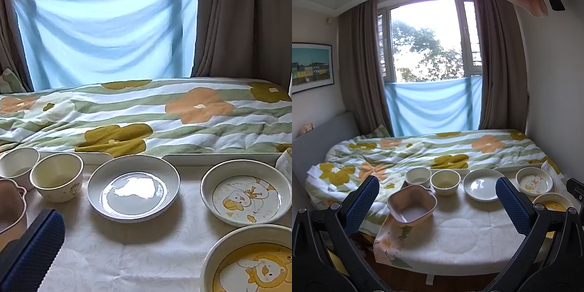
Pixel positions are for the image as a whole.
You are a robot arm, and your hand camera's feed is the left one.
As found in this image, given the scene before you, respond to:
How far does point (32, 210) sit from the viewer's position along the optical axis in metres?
0.52

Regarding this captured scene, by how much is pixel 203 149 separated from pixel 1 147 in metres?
0.84

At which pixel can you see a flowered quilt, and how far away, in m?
[111, 121], 1.134 m

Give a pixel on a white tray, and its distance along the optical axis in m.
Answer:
(247, 194), 0.484 m

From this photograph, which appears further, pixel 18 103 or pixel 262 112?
pixel 18 103

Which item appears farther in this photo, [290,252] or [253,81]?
[253,81]

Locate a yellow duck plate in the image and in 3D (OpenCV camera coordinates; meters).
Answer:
[263,281], at (0.165, 0.202, 0.333)

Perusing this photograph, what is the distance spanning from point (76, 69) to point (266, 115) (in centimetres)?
121.7

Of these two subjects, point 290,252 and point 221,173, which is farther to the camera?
point 221,173

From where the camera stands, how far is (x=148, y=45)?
1.59m

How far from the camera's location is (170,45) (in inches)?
62.85

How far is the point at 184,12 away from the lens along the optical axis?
1476mm

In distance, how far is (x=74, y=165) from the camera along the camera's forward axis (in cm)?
56.6

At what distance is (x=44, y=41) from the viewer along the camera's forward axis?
1591 mm

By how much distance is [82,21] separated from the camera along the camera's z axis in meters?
1.52

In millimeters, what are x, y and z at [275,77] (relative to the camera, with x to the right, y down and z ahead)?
(763, -406, 1440)

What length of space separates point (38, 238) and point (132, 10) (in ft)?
5.31

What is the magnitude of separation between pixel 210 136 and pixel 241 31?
2.503 ft

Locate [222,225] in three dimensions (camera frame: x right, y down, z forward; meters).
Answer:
(0.131, 0.141, 0.445)

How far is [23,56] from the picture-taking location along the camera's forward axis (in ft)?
5.26
